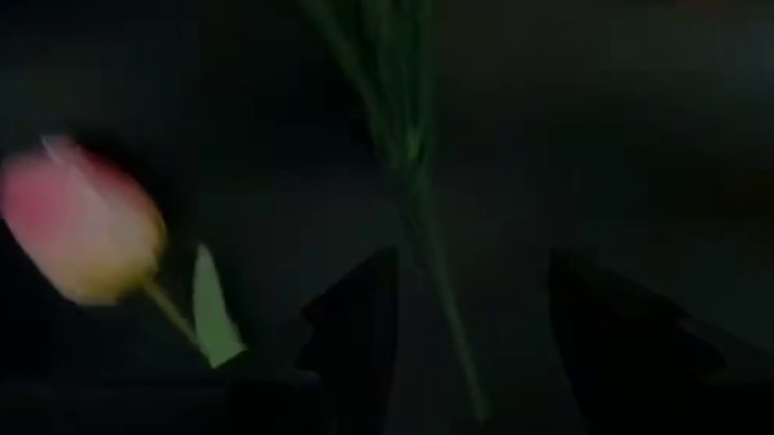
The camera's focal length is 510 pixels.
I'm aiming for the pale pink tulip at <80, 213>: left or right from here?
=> left
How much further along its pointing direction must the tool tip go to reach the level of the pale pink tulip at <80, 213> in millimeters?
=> 41
